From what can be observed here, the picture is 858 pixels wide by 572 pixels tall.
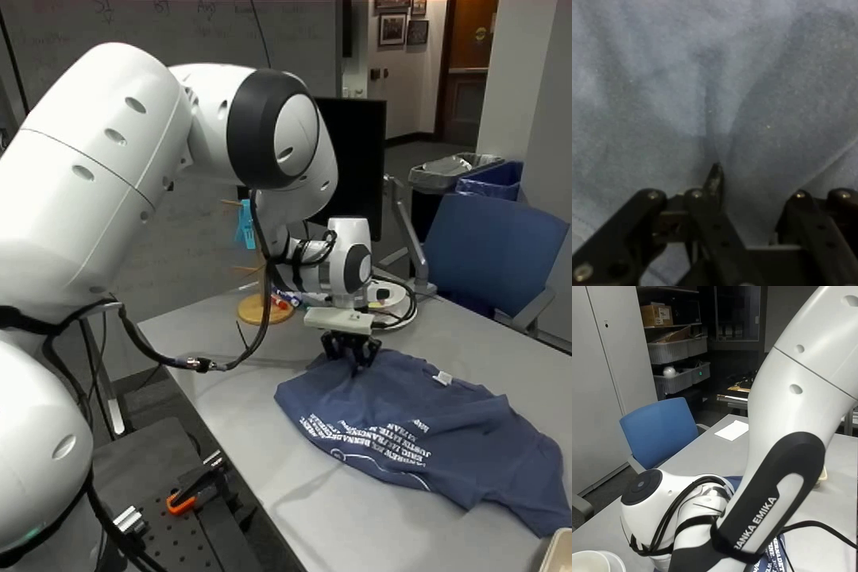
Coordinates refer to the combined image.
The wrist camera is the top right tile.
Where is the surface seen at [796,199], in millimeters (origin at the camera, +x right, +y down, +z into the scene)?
(34, 23, 128)

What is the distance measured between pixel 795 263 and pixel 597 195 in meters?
0.120

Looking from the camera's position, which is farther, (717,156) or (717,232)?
(717,156)

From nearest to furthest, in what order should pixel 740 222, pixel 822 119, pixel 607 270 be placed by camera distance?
pixel 607 270 → pixel 740 222 → pixel 822 119

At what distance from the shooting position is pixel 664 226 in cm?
10.3

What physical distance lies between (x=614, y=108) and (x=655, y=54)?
38 millimetres

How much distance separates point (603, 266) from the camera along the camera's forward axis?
0.082 meters

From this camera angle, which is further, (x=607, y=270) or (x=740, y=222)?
(x=740, y=222)

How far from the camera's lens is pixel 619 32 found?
6.12 inches

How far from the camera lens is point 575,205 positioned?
16.7 centimetres

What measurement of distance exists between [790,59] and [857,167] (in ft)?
0.222

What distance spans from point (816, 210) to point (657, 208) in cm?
6.1

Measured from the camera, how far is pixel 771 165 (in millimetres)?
152

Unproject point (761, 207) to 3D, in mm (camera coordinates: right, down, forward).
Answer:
(19, 27, 126)

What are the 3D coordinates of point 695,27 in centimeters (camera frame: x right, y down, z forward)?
(-1.1, -6.2, 15.6)

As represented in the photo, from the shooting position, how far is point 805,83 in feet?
0.513

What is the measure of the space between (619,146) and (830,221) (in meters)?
0.111

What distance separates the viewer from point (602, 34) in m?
0.156

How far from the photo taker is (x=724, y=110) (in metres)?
0.162

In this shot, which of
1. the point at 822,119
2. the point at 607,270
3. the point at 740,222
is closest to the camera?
the point at 607,270

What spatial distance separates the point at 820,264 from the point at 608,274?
2.31 inches

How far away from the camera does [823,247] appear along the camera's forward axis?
9.3 centimetres

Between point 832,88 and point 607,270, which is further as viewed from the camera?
point 832,88
